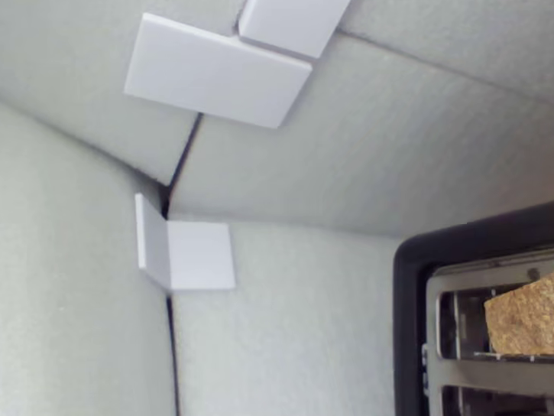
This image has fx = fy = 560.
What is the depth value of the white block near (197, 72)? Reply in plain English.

The white block near (197, 72) has a depth from the camera of 0.405 m.

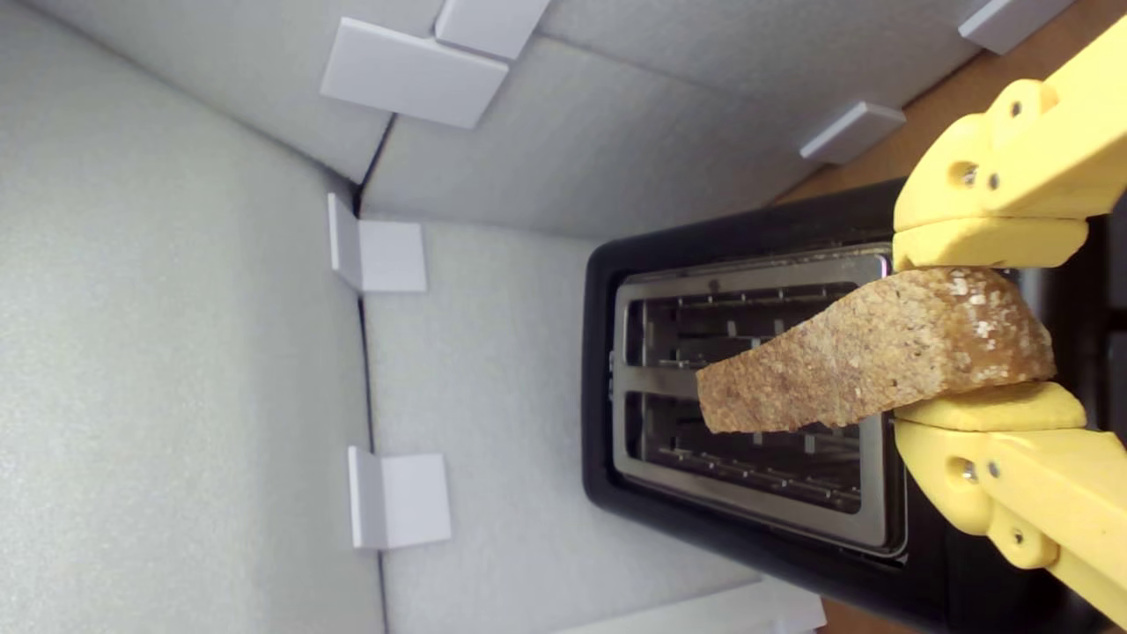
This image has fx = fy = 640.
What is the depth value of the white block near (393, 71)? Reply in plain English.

The white block near (393, 71) has a depth from the camera of 0.463 m.

